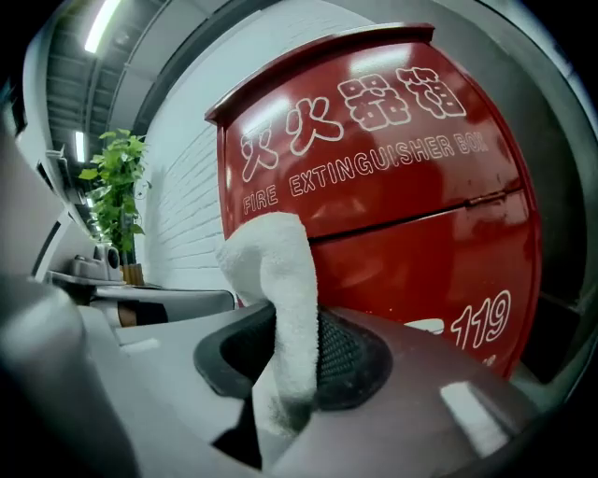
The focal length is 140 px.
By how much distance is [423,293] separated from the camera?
78mm

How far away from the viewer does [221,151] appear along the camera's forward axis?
16.5cm

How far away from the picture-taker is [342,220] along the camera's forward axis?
0.100 meters

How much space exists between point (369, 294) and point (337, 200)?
7.5cm

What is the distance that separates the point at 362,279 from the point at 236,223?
130mm

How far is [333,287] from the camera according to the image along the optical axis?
10.5 cm

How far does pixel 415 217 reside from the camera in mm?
82

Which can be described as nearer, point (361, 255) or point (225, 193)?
point (361, 255)

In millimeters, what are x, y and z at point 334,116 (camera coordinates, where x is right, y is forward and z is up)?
(32, 99, 100)

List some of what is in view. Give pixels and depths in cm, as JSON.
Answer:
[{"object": "red metal fire extinguisher box", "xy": [392, 188], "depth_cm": 8.5}, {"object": "white terry cloth", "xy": [275, 281], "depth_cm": 8.1}]

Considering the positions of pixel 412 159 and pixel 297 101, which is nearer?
pixel 412 159

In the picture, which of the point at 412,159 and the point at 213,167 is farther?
the point at 213,167

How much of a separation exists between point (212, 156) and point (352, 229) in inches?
27.27

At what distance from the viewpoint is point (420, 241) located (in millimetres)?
81

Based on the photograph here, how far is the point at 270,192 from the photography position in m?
0.123

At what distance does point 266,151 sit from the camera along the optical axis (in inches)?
5.01

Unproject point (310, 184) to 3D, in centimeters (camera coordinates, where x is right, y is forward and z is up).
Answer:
(1.1, 10.8, 3.8)

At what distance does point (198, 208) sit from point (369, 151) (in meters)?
0.704
